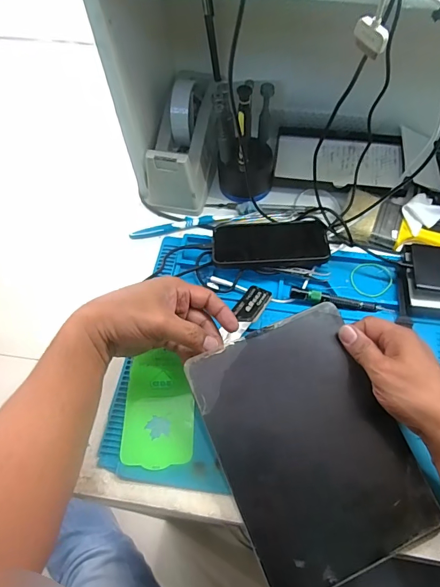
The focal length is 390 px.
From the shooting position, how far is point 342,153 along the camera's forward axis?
0.61 metres

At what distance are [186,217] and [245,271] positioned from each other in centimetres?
13.6

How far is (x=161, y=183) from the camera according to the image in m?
0.56

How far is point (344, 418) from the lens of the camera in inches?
14.88

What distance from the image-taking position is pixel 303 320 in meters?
0.41

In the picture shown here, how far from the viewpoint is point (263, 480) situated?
1.185 feet

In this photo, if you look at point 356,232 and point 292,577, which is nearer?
point 292,577

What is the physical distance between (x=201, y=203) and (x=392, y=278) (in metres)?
0.29

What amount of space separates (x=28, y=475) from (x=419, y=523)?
34.8 cm

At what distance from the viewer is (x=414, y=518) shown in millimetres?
340

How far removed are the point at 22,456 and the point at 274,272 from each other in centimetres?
33.5

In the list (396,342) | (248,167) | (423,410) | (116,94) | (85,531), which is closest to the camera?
(423,410)

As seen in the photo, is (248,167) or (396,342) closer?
(396,342)

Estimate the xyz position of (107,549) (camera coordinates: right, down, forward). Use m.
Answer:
(-0.197, 0.449, 0.661)

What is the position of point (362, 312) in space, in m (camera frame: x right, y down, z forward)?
(0.177, 0.025, 0.471)

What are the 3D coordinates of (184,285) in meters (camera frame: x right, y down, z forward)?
(-0.036, -0.007, 0.420)

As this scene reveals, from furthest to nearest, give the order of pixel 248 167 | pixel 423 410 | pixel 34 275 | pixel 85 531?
1. pixel 34 275
2. pixel 85 531
3. pixel 248 167
4. pixel 423 410

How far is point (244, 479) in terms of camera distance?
1.186 feet

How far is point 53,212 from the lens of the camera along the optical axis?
1.97m

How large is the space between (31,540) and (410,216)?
1.846 ft

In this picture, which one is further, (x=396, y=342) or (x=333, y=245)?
(x=333, y=245)

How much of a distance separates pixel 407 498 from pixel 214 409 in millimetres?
206

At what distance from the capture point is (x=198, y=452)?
40.1 centimetres
